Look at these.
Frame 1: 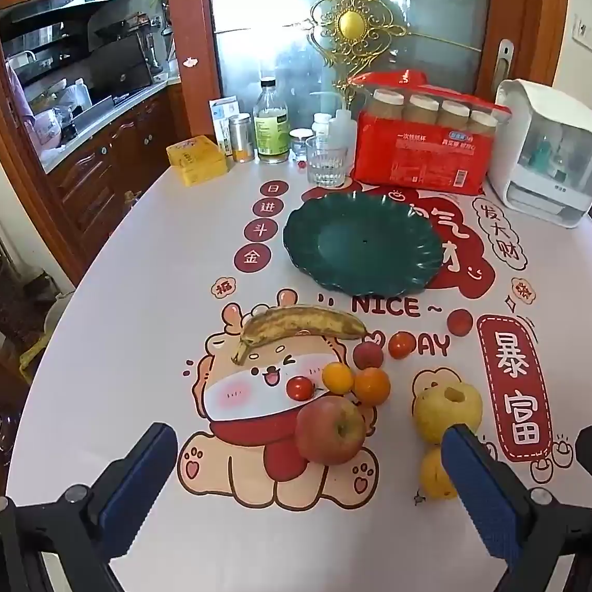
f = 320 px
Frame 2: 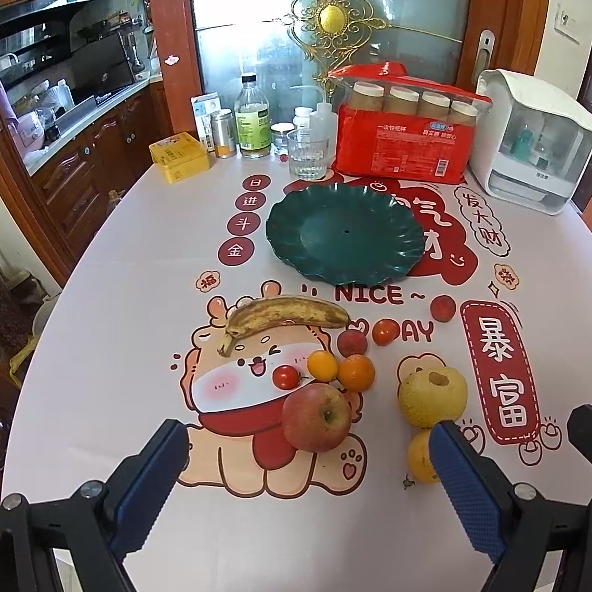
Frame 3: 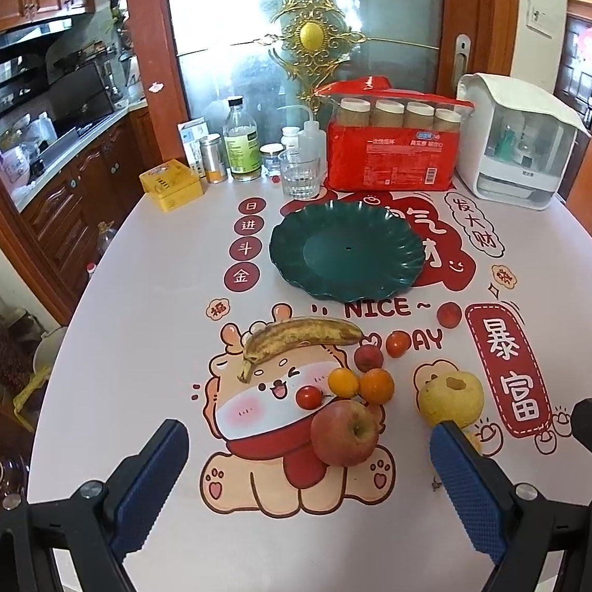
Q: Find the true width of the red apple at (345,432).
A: 6.6 cm
